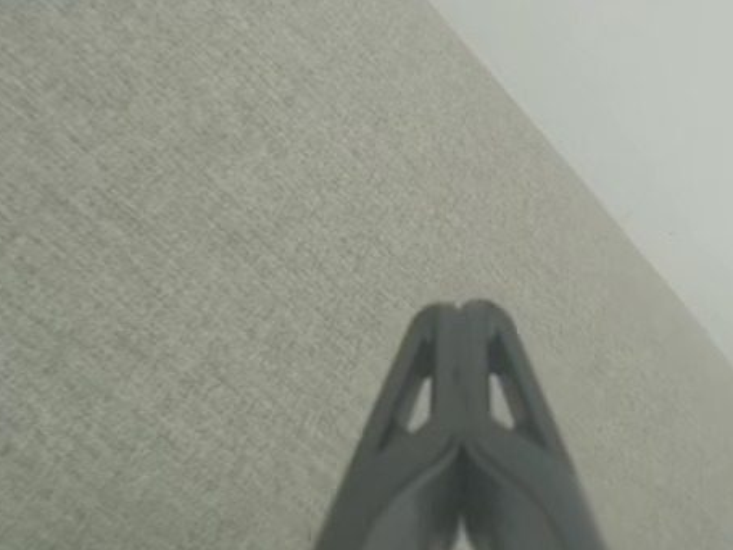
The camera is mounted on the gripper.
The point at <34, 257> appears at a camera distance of 0.187 meters.
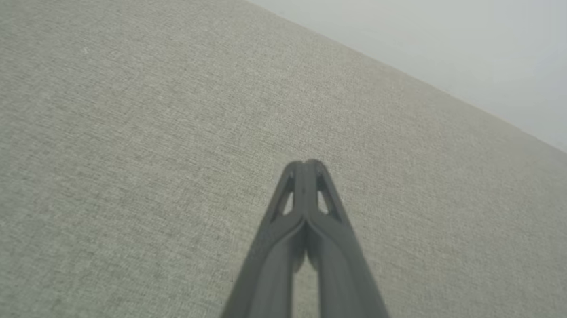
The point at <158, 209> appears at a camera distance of 0.190 meters.
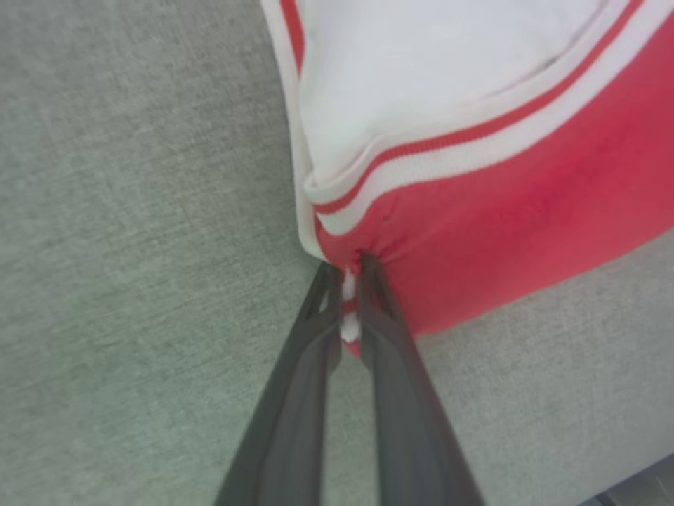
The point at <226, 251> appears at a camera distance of 0.095 meters.
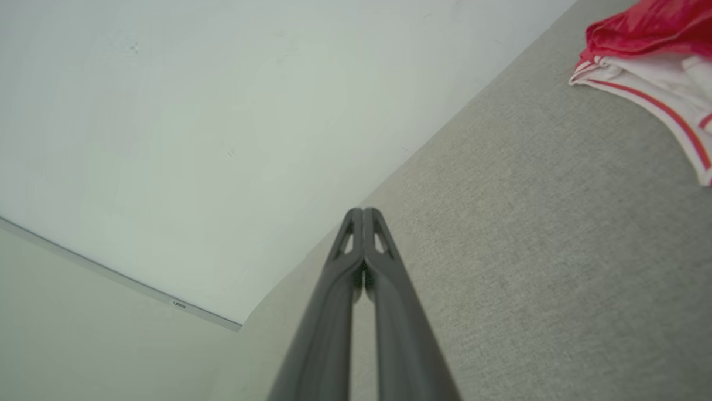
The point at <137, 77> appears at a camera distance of 0.618 meters.
